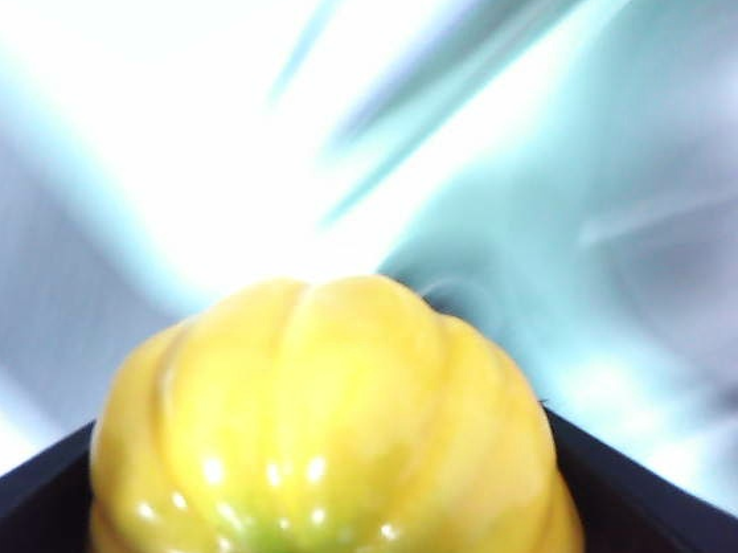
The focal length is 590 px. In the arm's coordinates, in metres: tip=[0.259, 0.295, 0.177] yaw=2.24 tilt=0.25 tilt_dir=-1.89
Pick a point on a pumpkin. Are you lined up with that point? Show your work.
Pumpkin: at (333, 451)
Spot straight below the gripper: (330, 425)
Offset right in the image ≈ 0.006 m
Offset up in the image ≈ 0.013 m, after correcting for the viewing angle (in raw pixels, the point is below the landing spot)
Image right, in the arm's axes = (cos(yaw), sin(yaw)) = (cos(2.24), sin(2.24)) = (-0.620, 0.784)
Image up, in the arm's axes = (-sin(yaw), cos(yaw)) = (-0.784, -0.620)
Move = offset right × image right + offset up × image up = 0.006 × (-0.620, 0.784) + 0.013 × (-0.784, -0.620) = (-0.014, -0.003) m
New position = tip + move = (0.259, 0.295) + (-0.014, -0.003) = (0.245, 0.292) m
Distance to move = √((-0.014)² + (-0.003)²) = 0.014 m
Lined up (within 0.02 m)? 0.014 < 0.02, so yes
